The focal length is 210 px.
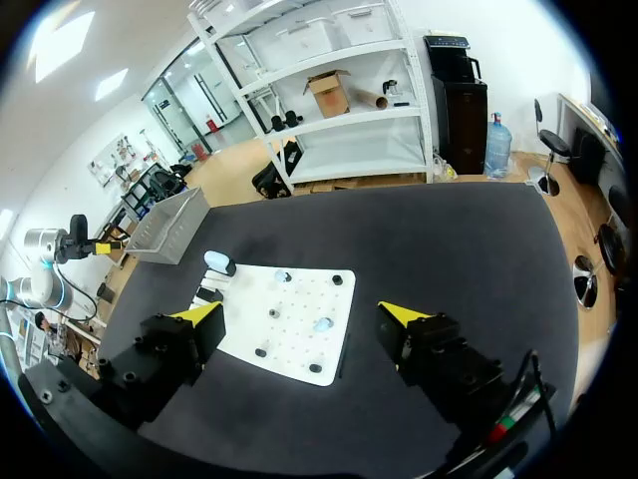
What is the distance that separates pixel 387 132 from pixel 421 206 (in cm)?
161.0

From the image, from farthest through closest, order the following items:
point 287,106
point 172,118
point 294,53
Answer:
point 172,118 > point 287,106 > point 294,53

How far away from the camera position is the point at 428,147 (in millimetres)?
1120

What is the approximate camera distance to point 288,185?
1780 millimetres

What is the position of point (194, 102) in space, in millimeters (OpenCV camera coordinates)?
(-2250, -2628, 3213)

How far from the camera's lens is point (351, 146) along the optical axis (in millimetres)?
1733

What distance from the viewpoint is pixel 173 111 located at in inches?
128.86

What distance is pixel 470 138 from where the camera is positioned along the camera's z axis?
3.285 ft

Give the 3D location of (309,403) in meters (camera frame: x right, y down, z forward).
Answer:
(0.003, 0.203, 0.189)

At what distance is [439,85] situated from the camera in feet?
3.091

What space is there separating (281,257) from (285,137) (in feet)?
4.212

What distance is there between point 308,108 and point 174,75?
3487 millimetres

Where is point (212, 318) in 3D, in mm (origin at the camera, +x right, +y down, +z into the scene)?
(-46, 42, 90)

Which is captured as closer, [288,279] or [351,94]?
[288,279]

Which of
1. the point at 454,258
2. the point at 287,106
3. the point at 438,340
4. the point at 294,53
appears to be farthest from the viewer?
the point at 287,106

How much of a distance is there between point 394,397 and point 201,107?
470.9cm

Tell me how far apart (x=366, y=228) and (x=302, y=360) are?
0.222 meters

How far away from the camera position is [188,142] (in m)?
3.850

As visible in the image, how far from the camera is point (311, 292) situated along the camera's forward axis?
0.289 meters

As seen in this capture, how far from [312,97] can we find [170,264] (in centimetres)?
164.3

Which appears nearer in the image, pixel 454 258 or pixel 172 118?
pixel 454 258

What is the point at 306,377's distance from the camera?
211 mm

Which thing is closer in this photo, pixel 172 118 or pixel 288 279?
pixel 288 279
